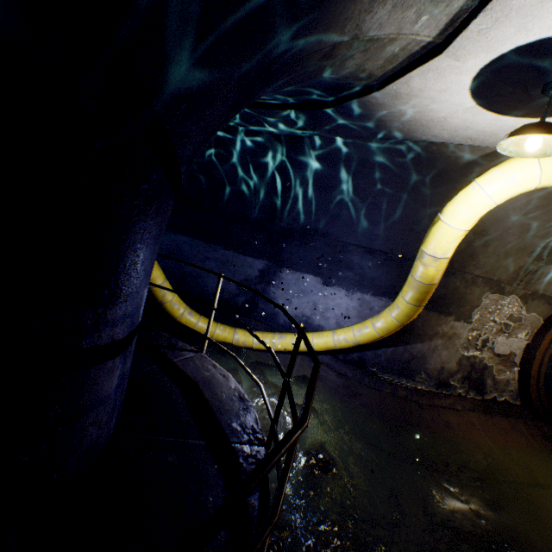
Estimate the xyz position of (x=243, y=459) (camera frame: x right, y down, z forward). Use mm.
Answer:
(-290, 1641, 2471)

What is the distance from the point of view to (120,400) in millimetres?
2412

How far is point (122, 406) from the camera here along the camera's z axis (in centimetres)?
270

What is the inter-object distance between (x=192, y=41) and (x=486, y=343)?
276 inches

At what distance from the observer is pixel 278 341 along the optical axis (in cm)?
619

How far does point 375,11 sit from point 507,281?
5.58 metres

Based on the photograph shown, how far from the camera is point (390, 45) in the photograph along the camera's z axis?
232 centimetres

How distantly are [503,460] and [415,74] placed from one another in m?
6.40

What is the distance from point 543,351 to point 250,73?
7.54m

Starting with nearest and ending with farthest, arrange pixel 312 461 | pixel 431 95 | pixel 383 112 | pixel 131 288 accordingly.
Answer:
pixel 131 288 → pixel 431 95 → pixel 383 112 → pixel 312 461

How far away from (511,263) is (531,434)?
12.5ft

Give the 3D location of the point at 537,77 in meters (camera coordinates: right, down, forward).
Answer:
(2.11, -1.60, 2.22)

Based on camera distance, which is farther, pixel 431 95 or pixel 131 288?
pixel 431 95

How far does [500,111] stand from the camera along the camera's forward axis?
9.05 ft

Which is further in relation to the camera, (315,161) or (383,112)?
(315,161)

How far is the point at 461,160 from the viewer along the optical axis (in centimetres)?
401

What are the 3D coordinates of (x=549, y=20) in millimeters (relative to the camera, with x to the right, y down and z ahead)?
(1745, -1630, 1759)

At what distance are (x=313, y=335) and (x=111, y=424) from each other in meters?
4.26

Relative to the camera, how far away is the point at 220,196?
7.00 m

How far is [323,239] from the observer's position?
6.32 metres

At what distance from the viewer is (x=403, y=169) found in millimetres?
4559

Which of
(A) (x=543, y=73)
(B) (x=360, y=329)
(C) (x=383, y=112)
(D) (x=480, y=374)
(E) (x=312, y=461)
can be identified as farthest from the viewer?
(D) (x=480, y=374)

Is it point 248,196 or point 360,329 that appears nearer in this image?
point 360,329
